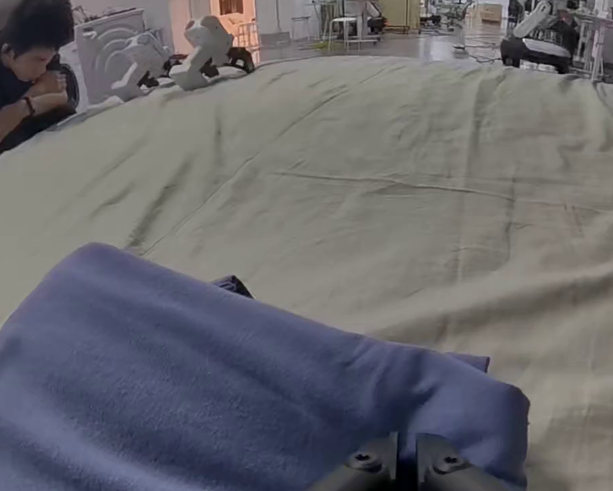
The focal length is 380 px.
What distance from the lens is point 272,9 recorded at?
6125 millimetres

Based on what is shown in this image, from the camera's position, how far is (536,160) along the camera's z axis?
0.317 m

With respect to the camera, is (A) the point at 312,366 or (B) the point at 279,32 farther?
(B) the point at 279,32

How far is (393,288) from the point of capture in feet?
0.658

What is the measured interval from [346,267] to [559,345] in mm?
124

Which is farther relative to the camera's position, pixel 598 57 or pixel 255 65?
pixel 598 57

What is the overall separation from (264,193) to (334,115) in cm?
21.7

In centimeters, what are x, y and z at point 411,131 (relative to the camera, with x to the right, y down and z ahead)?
(11.0, -12.7, 40.0)

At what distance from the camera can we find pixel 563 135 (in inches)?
14.60

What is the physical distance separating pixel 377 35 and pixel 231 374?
644.2 cm

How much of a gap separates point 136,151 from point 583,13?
4145 millimetres

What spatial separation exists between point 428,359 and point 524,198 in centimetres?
20.0

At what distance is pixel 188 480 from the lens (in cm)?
11.0

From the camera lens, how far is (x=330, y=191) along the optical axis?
301 mm

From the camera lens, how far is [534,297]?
0.577 ft

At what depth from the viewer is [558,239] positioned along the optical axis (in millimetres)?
214

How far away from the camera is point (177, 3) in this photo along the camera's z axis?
6137 mm

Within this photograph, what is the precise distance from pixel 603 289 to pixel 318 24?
691.7 cm

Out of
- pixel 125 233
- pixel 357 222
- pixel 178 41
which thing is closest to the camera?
pixel 357 222

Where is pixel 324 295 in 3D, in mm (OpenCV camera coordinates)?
(9, 26, 204)

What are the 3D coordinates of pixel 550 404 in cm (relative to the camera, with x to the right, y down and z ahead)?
(9.8, 6.6, 12.6)

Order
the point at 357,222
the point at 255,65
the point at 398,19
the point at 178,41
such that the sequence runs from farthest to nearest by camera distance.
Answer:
the point at 178,41 → the point at 398,19 → the point at 255,65 → the point at 357,222

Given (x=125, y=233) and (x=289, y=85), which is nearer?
(x=125, y=233)
